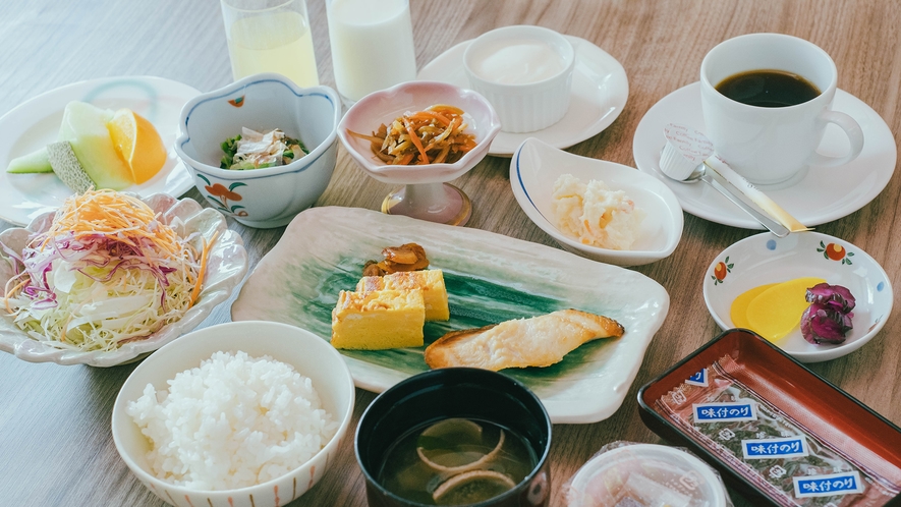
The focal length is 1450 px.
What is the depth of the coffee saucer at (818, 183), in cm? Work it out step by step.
Edge pixels: (631, 150), (896, 164)
True size ≈ 17.3 cm
Apparent size = √((896 - 631)² + (164 - 150)²) = 265 px
Distance from the camera = focal length × true size / apparent size = 1450 × 17.3 / 265 = 94.7 cm
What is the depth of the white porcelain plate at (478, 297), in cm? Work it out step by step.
Edge pixels: (246, 278), (646, 350)
True size ≈ 24.8 cm
Apparent size = √((646 - 246)² + (350 - 278)²) = 406 px
Distance from the camera = focal length × true size / apparent size = 1450 × 24.8 / 406 = 88.6 cm
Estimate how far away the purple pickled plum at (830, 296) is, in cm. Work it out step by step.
Edge pixels: (806, 289), (855, 304)
True size ≈ 2.9 cm
Apparent size = √((855 - 806)² + (304 - 289)²) = 51 px
Distance from the camera = focal length × true size / apparent size = 1450 × 2.9 / 51 = 82.5 cm
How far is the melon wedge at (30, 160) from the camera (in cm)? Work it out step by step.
Edge pixels: (6, 171), (49, 159)
True size ≈ 3.0 cm
Apparent size = √((49 - 6)² + (171 - 159)²) = 45 px
Distance from the camera = focal length × true size / apparent size = 1450 × 3.0 / 45 = 96.7 cm
